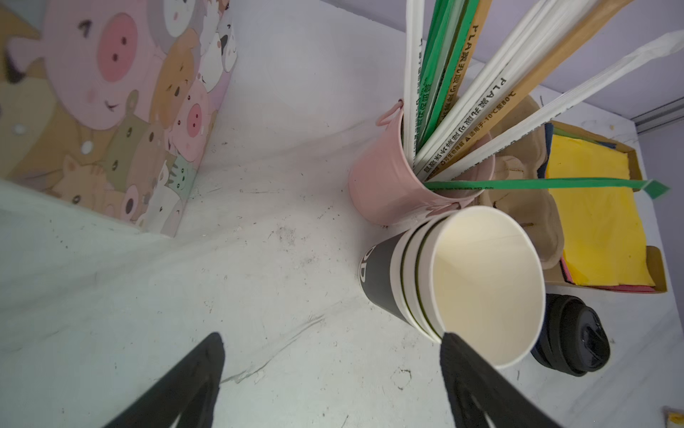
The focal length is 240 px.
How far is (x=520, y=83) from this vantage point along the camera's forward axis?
0.176 metres

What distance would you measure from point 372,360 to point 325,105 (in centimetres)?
28.2

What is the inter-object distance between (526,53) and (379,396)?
0.307m

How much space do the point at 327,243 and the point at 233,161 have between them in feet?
0.426

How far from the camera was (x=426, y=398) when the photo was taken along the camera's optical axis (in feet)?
0.869

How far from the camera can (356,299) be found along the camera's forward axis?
0.868ft

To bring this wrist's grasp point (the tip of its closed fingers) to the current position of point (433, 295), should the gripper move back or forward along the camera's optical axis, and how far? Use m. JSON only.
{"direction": "forward", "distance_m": 0.040}

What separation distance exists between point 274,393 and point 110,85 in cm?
24.5

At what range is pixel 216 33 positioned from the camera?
0.676ft

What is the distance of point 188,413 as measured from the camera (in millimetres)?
74

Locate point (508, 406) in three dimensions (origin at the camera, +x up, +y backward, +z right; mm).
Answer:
(-49, -64, 46)

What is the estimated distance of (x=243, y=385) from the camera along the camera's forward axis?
0.718 feet

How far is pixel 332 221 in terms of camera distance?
0.275 m

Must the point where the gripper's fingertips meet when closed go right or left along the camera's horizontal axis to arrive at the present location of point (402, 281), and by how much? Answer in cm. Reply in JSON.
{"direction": "right", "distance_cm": 4.6}

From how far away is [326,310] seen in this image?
0.253 m

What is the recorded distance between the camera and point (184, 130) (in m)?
0.203

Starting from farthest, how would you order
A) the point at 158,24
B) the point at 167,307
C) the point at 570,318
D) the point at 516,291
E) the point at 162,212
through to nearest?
the point at 570,318
the point at 167,307
the point at 162,212
the point at 516,291
the point at 158,24

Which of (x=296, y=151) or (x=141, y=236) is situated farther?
(x=296, y=151)

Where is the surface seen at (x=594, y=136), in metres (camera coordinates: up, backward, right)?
(0.105, -0.362, 0.390)

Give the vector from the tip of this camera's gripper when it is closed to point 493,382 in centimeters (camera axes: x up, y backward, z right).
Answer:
(0.3, 2.4, 4.7)

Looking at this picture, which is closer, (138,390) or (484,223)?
(484,223)

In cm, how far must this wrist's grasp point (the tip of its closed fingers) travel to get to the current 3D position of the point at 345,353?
17.8

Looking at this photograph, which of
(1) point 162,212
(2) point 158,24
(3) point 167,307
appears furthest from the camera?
(3) point 167,307

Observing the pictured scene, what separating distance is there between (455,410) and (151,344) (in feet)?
0.778

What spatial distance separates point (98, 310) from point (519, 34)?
373mm

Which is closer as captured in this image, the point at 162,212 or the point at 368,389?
the point at 162,212

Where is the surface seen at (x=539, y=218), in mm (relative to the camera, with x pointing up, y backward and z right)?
(-9, -293, 248)
